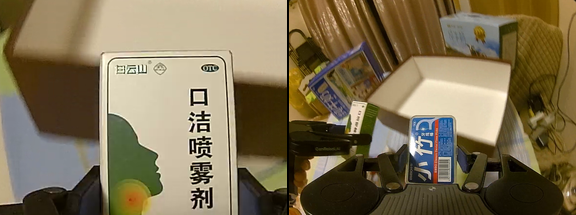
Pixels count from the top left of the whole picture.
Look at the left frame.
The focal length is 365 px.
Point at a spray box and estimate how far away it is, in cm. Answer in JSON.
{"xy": [169, 157], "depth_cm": 13.8}
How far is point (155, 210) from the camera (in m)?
0.13
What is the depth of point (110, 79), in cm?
14.4
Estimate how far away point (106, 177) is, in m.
0.14
